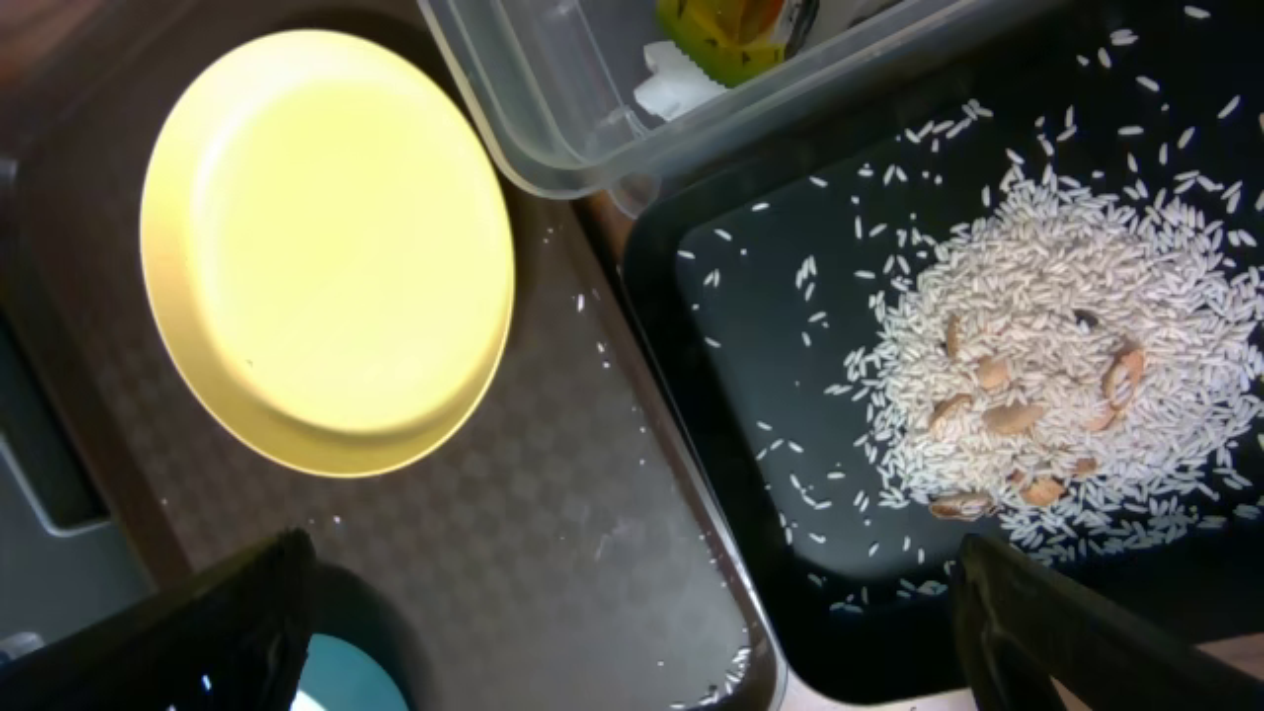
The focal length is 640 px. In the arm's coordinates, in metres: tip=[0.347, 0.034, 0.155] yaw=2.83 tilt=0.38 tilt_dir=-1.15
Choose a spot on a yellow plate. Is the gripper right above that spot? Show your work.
Yellow plate: at (326, 245)
Spot straight below the gripper: (735, 383)
Error right in the picture: about -0.182 m
Error up in the picture: about 0.052 m
Picture right, in the arm's axes = (cos(yaw), sin(yaw)) = (cos(2.83), sin(2.83)) = (-0.952, 0.307)
Picture up, in the arm's axes = (-sin(yaw), cos(yaw)) = (-0.307, -0.952)
Move = error right * picture right + error up * picture up = -0.182 * (-0.952, 0.307) + 0.052 * (-0.307, -0.952) = (0.157, -0.105) m
New position = tip + move = (0.347, 0.034) + (0.157, -0.105) = (0.504, -0.071) m
Length of the move = sqrt(0.157^2 + (-0.105)^2) = 0.189 m
Lined up (within 0.02 m)? 0.189 >= 0.02, so no
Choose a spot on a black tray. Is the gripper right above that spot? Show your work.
Black tray: at (875, 658)
Spot straight below the gripper: (735, 383)
Error right in the picture: about 0.058 m
Error up in the picture: about -0.105 m
Picture right, in the arm's axes = (cos(yaw), sin(yaw)) = (cos(2.83), sin(2.83)) = (-0.952, 0.307)
Picture up, in the arm's axes = (-sin(yaw), cos(yaw)) = (-0.307, -0.952)
Move = error right * picture right + error up * picture up = 0.058 * (-0.952, 0.307) + (-0.105) * (-0.307, -0.952) = (-0.023, 0.118) m
New position = tip + move = (0.347, 0.034) + (-0.023, 0.118) = (0.324, 0.152) m
Length of the move = sqrt((-0.023)^2 + 0.118^2) = 0.120 m
Lined up (within 0.02 m)? 0.120 >= 0.02, so no
